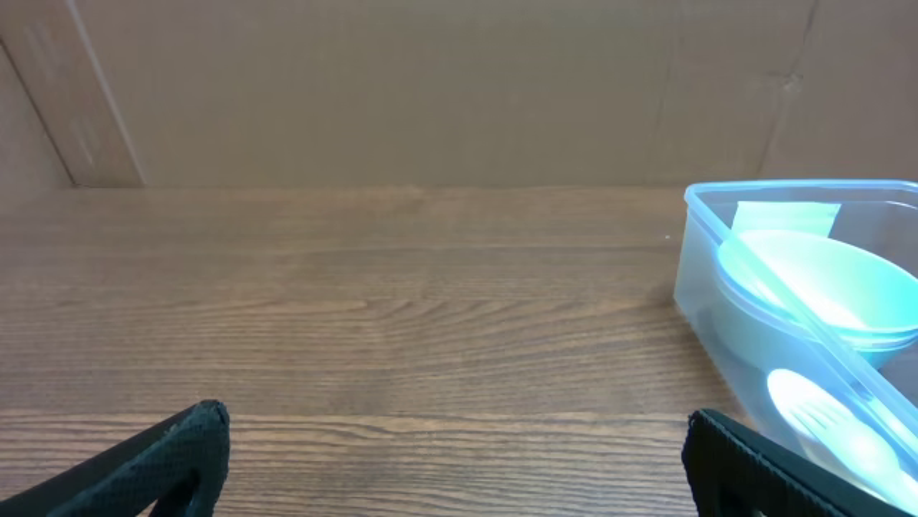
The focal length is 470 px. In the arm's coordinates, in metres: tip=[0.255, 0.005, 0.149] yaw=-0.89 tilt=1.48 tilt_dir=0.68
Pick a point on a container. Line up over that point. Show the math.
Container: pixel (846, 308)
Spot straight below the gripper: below the image
Offset right in the image ≈ 0.282 m
Offset up in the image ≈ 0.203 m
Image right, in the arm's axes = (cos(yaw), sin(yaw)) = (cos(-0.89), sin(-0.89)) = (0.629, -0.777)
Image up, in the arm's axes = (-sin(yaw), cos(yaw)) = (0.777, 0.629)
Move = offset right * image right + offset up * image up = 0.282 * (0.629, -0.777) + 0.203 * (0.777, 0.629) = (0.335, -0.091) m
Target = tip + move = (0.255, 0.005) + (0.335, -0.091) = (0.590, -0.086) m
Length of the move = sqrt(0.335^2 + (-0.091)^2) = 0.347 m
Already lined up (within 0.02 m)? 0.347 >= 0.02, so no
